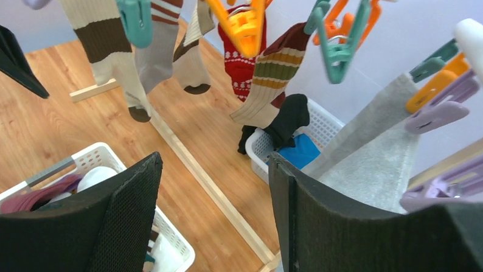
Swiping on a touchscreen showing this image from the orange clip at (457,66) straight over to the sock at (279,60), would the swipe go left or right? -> left
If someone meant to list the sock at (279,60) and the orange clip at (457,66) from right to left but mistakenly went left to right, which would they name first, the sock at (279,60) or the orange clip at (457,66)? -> the sock
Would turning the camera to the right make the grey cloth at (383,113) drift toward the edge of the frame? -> no
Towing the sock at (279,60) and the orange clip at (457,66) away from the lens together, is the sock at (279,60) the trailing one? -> no
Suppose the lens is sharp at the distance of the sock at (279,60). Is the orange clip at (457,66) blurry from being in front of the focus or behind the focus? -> in front of the focus
